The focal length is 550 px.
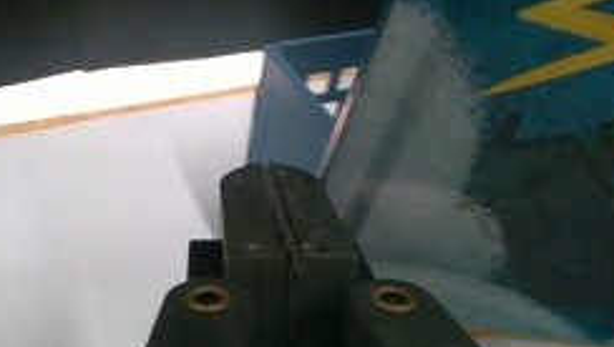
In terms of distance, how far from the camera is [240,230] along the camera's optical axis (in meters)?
0.084

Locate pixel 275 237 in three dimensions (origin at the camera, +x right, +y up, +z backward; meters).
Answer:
(-0.005, -0.010, -0.083)

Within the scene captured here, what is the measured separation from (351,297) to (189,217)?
0.680ft

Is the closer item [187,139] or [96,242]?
[96,242]

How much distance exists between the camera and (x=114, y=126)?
1.008 feet

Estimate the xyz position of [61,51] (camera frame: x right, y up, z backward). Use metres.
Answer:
(-0.480, 0.240, -1.013)

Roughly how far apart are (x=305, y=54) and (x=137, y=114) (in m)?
0.133

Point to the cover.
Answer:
(569, 104)

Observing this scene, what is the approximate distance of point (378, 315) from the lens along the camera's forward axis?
6.6cm

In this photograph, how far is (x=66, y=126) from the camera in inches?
11.79

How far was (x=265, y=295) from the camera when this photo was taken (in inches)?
3.10

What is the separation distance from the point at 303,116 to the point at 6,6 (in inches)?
35.48

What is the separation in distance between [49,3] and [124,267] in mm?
876

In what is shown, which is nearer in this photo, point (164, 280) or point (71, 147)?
point (164, 280)

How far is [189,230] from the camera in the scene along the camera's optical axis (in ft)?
0.856

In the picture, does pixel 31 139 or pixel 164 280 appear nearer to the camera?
pixel 164 280

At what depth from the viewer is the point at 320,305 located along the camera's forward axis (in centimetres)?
7.9

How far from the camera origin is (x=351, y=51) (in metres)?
0.249
